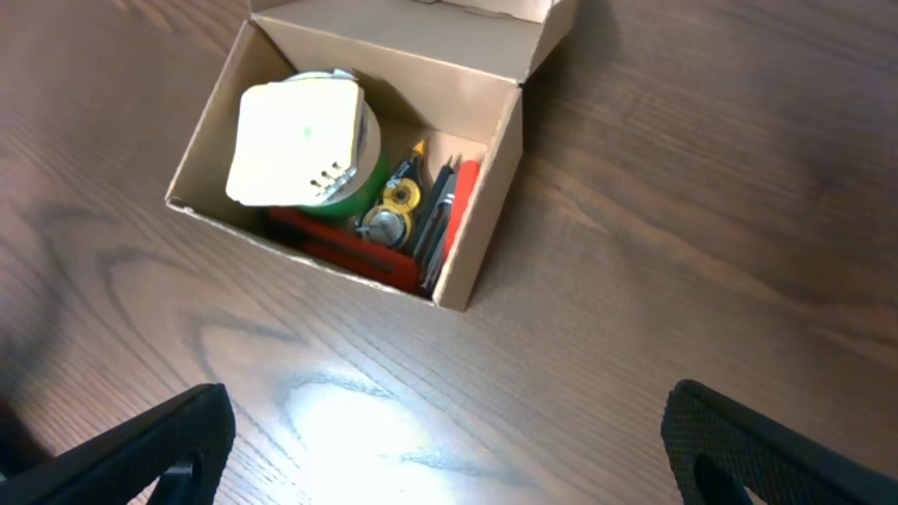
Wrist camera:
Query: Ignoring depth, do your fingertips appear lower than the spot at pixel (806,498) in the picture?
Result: no
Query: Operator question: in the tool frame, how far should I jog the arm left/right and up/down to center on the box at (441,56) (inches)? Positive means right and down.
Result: -0.1, -2.5
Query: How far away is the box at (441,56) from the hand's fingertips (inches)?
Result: 9.0
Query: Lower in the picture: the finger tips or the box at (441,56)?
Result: the finger tips
